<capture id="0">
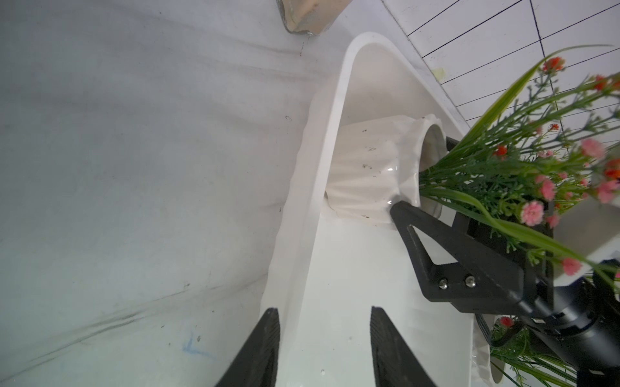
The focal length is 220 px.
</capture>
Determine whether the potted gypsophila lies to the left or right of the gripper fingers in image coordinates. Right
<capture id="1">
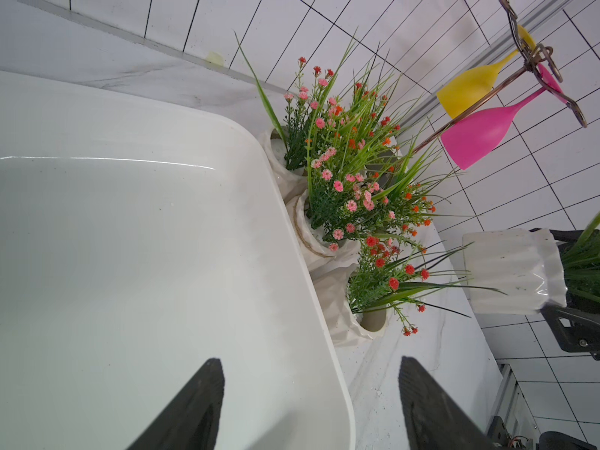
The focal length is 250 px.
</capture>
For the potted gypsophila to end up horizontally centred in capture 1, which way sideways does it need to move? Left
